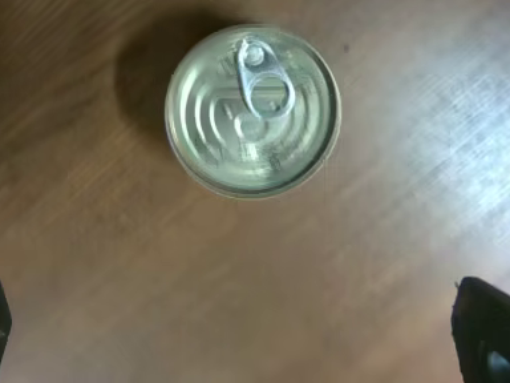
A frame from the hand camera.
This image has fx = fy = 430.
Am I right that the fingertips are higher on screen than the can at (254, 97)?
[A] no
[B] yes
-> [A] no
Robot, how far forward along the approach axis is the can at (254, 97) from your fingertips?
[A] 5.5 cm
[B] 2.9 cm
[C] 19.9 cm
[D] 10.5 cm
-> [D] 10.5 cm
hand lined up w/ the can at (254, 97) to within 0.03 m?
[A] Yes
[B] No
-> [A] Yes
